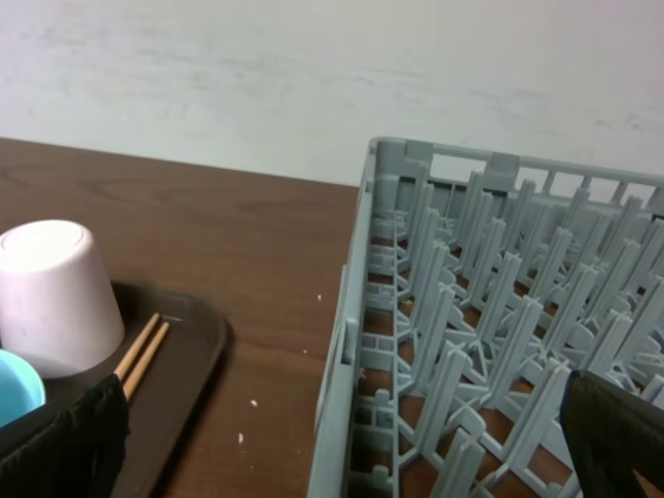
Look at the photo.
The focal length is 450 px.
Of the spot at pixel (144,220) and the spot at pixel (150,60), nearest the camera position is the spot at pixel (144,220).
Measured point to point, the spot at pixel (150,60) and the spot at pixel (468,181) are 41.7 cm apart.
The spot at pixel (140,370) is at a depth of 30.2 cm.
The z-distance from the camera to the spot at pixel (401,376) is 30.9 cm.
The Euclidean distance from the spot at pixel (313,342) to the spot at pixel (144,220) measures 25.0 cm.
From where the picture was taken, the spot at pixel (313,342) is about 34.9 cm away.
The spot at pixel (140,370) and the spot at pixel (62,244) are 9.6 cm apart.
